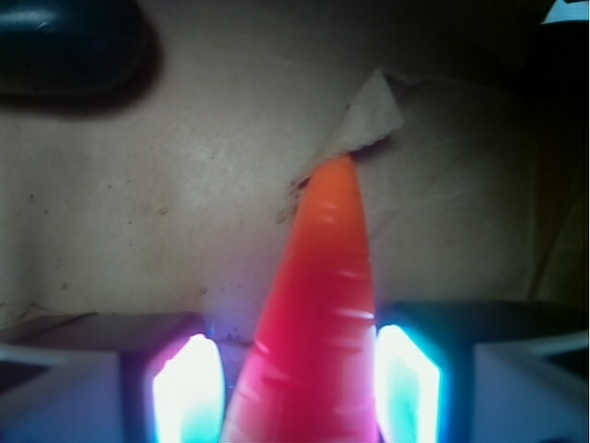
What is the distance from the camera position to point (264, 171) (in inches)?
2.60

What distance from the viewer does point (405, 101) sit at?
0.221ft

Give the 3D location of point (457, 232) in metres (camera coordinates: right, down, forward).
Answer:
(0.040, 0.001, 0.067)

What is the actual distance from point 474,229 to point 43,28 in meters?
0.095

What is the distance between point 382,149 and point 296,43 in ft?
0.100

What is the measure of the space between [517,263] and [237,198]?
0.067 metres

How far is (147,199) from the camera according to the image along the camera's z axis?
0.063m

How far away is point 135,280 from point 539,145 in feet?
0.318

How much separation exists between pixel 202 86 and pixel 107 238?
0.125 feet

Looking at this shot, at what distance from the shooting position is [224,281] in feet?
0.211

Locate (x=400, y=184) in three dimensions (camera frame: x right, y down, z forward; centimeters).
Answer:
(2.7, -0.9, 6.7)

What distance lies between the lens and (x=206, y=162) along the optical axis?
65 mm

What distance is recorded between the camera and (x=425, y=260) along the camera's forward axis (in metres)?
0.067

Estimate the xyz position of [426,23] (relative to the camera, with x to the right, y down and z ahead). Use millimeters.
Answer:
(34, -47, 66)

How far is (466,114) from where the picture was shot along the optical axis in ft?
0.219

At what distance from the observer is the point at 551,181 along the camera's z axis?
0.223ft

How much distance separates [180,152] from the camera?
0.064 metres

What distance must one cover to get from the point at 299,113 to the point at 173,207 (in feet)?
0.111
